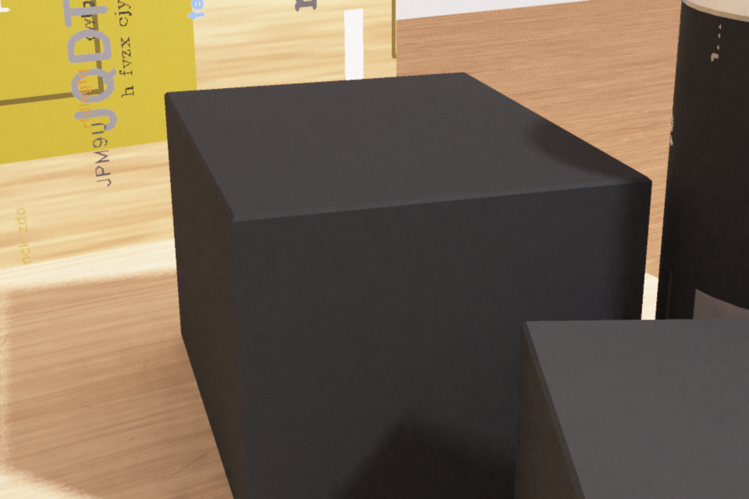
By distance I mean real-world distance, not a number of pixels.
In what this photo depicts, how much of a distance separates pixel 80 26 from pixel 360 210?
0.26 meters

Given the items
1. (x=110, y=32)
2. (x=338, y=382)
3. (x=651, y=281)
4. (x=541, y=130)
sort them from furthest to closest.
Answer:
(x=110, y=32) > (x=651, y=281) > (x=541, y=130) > (x=338, y=382)

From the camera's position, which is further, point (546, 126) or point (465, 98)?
point (465, 98)

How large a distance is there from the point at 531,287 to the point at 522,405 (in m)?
0.03

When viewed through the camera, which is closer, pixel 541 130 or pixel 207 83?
pixel 541 130

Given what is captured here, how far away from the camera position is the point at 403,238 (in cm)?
22.8

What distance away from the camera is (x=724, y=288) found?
0.779 feet

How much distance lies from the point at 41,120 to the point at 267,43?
99mm

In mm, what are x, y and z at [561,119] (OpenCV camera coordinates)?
(549, -382, 3446)

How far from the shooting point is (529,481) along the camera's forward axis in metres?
0.21

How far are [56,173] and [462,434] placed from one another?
0.881ft

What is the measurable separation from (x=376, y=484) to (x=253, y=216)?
66mm

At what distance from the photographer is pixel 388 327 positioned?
23.3 cm

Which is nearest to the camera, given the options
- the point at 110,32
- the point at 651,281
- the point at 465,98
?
the point at 465,98

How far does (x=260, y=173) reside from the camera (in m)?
0.24

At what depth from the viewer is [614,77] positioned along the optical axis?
13.079 ft

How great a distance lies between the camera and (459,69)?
4126 mm

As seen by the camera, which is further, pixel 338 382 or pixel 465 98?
pixel 465 98

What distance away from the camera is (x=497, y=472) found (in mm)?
252

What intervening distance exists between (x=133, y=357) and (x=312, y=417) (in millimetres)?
108

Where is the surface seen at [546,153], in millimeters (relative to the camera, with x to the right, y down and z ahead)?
(37, -21, 255)

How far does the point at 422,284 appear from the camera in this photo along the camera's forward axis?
23.2 cm

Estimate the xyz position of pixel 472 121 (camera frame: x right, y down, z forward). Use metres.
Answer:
(0.024, -0.031, 0.283)
